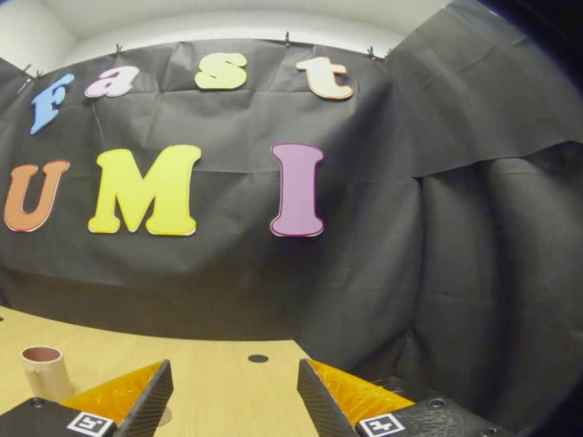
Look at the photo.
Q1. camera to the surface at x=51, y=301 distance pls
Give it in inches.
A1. about 20.8 in

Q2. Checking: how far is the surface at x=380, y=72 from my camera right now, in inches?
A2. about 37.3 in

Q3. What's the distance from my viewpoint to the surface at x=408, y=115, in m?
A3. about 0.861 m

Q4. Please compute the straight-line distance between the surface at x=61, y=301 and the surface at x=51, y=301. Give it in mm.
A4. about 53 mm

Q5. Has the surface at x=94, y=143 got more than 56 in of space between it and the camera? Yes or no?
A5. no

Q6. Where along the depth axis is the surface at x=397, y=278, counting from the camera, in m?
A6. about 0.727 m

